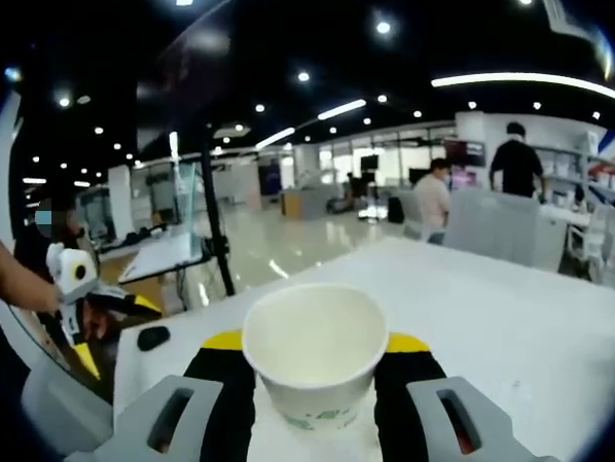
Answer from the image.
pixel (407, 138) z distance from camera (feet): 16.2
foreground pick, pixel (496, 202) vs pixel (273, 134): pixel (496, 202)
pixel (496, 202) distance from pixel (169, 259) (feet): 3.9
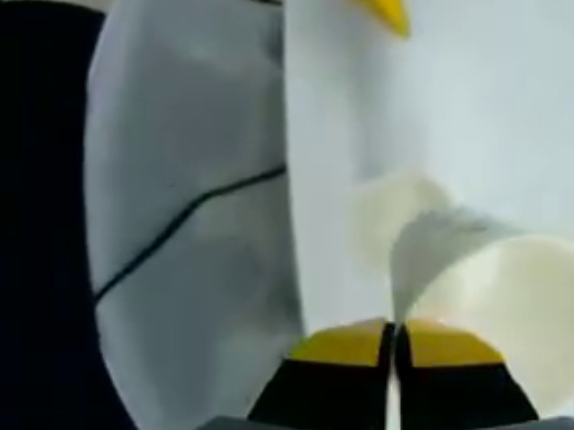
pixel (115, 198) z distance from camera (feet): 1.0
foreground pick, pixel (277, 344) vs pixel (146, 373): pixel (146, 373)
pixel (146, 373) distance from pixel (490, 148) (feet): 1.2
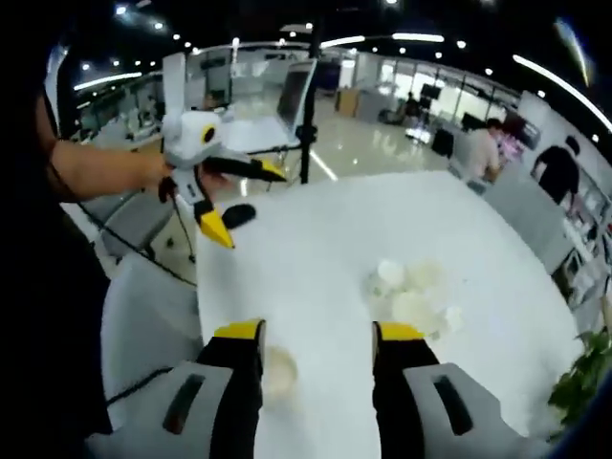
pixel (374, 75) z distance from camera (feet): 13.0
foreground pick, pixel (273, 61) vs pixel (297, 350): pixel (297, 350)
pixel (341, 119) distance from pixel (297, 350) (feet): 17.9
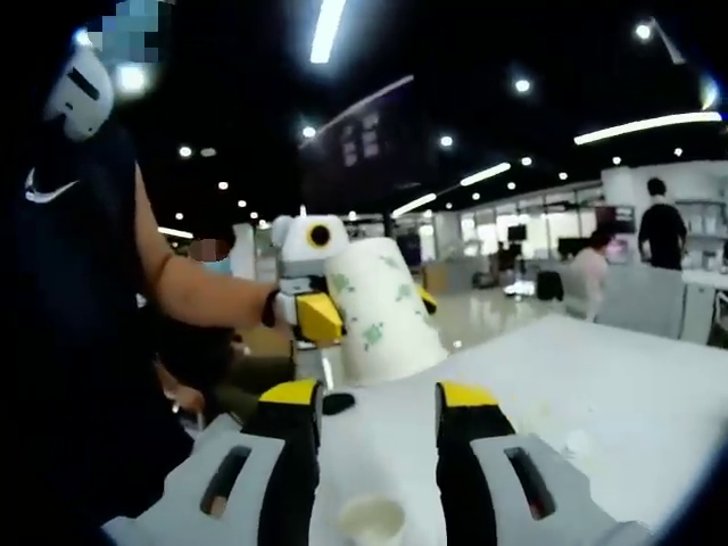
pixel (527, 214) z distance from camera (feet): 16.3
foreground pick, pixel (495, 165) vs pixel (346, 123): pixel (346, 123)
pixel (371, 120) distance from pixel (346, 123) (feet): 0.4
